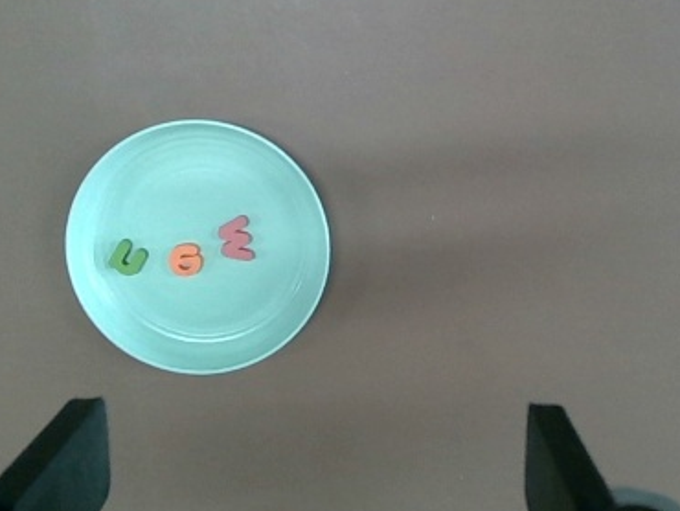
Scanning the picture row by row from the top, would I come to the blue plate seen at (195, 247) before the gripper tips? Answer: Yes.
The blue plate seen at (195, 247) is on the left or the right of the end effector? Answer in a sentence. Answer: In this image, the blue plate sits on the gripper's left.
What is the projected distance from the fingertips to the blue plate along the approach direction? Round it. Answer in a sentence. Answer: The gripper's remaining advance to be level with the blue plate is 15 inches.
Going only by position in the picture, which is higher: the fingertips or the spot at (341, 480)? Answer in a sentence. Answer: In the picture, the fingertips appear higher than the spot at (341, 480).
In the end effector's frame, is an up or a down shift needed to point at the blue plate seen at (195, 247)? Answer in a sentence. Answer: In the tool frame, the vertical direction toward the blue plate seen at (195, 247) is down.
